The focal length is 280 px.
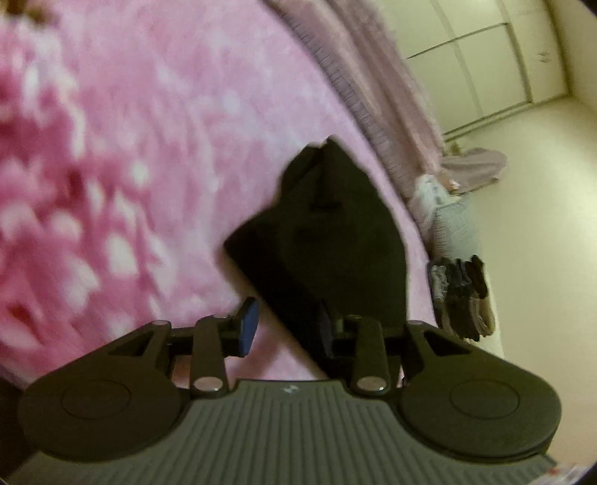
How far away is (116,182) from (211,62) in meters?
0.185

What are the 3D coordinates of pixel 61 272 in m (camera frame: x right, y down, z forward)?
(-0.087, 0.014, 0.077)

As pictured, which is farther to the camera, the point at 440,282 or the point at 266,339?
the point at 440,282

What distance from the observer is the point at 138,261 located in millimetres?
109

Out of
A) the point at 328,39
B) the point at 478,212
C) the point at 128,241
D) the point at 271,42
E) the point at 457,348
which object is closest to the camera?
the point at 457,348

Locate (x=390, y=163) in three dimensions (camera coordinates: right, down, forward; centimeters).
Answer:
(32.5, -23.9, 85.3)

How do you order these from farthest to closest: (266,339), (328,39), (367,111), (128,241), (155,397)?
(367,111) → (328,39) → (266,339) → (128,241) → (155,397)

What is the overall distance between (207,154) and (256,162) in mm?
59

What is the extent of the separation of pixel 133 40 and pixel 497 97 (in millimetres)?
2772

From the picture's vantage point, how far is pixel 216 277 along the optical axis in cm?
14.7

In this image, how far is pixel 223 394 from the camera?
5.7 centimetres

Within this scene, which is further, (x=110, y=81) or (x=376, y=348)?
(x=110, y=81)

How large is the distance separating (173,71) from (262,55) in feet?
0.813

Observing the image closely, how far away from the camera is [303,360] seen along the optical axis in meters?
0.182

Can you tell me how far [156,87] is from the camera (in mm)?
149

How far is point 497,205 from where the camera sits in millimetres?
1526

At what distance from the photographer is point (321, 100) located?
0.543 m

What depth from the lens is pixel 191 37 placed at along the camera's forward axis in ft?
0.678

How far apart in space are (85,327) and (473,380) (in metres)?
0.128

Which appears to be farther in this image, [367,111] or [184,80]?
[367,111]

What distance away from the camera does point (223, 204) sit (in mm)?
172

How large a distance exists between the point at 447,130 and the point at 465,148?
29.3 cm

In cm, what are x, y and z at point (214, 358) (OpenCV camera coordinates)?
(-2.2, 3.5, 7.2)
